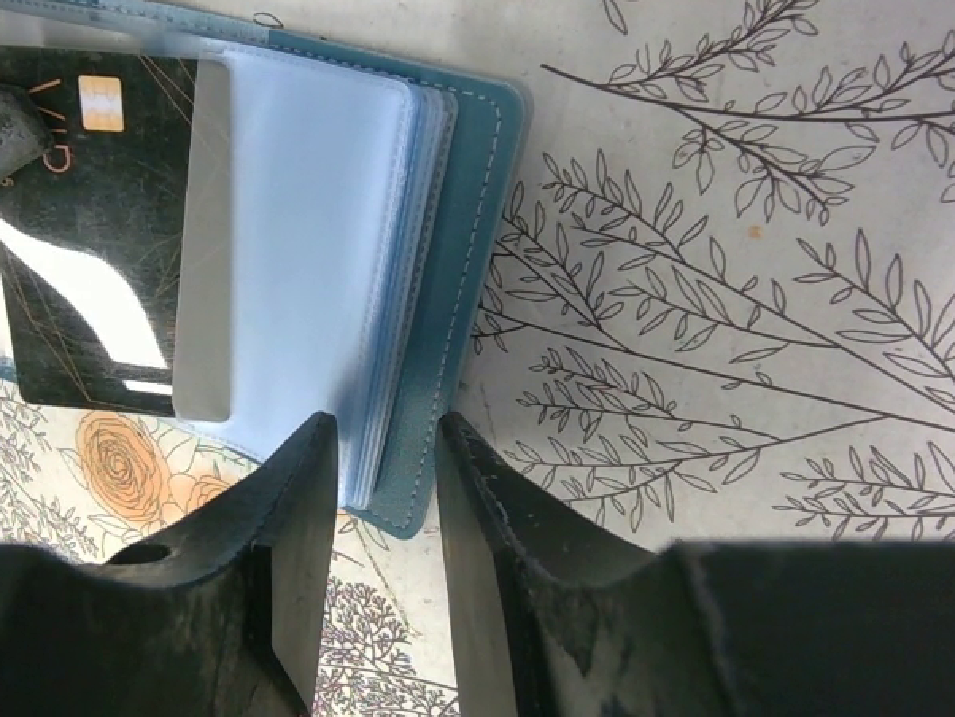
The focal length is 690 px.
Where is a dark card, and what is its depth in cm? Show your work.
Location: (86, 209)
Endpoints: (54, 405), (78, 51)
Apparent size = sqrt((78 - 54)**2 + (405 - 51)**2) = 355 px
True size ~ 8.6 cm
Distance from the camera = focal length * true size / apparent size = 690 * 8.6 / 355 = 16.7 cm
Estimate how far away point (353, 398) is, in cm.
15.0
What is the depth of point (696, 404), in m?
0.126
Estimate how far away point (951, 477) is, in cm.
11.1
